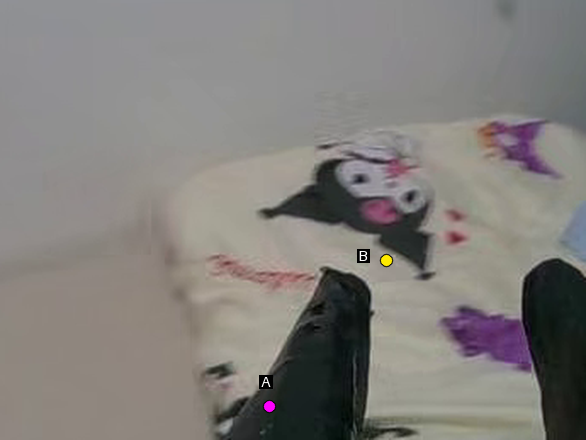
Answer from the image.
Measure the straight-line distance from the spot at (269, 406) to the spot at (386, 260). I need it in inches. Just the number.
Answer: 27.5
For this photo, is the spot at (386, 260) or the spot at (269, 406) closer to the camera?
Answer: spot at (269, 406)
